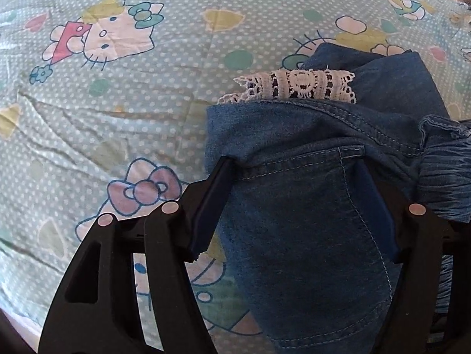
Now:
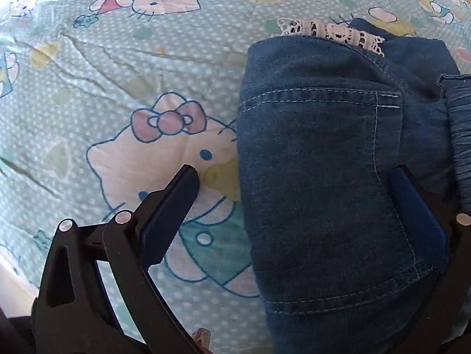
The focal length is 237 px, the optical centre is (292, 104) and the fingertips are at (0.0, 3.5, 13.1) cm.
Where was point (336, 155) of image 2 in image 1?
[312, 217]
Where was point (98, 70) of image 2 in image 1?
[63, 138]
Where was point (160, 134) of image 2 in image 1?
[139, 205]
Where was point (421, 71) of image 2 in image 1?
[396, 94]
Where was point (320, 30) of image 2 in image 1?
[282, 84]
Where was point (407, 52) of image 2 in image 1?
[381, 79]
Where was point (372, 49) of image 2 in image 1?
[341, 93]
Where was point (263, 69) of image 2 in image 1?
[224, 142]
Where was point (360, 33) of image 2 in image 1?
[327, 75]
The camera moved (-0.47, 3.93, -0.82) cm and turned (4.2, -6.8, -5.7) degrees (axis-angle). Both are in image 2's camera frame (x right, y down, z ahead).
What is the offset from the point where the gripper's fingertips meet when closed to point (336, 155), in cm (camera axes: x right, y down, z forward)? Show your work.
Same point in image 1: (312, 217)
Lens distortion: too large to triangulate
Depth by eye ≈ 10.0 cm
Right of the camera = (x − centre x) × depth ÷ focal length = (336 − 292) × 10.0 ÷ 237 = 1.9 cm
Down from the camera = (y − centre y) × depth ÷ focal length = (155 − 104) × 10.0 ÷ 237 = 2.2 cm
Offset = (right, down, depth) − fingertips = (1.9, 2.2, 10.0) − (0.0, 3.5, 13.1) = (1.9, -1.3, -3.1) cm
If I closed now, would that point be between the fingertips? no
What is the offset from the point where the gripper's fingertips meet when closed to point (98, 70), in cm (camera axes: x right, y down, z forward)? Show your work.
Same point in image 1: (63, 138)
Lens distortion: too large to triangulate
Depth by eye ≈ 12.3 cm
Right of the camera ≈ -13.6 cm
Down from the camera ≈ -2.4 cm
Offset = (right, down, depth) − fingertips = (-13.6, -2.4, 12.3) − (0.0, 3.5, 13.1) = (-13.6, -5.9, -0.8) cm
If I closed now, would that point be between the fingertips? no
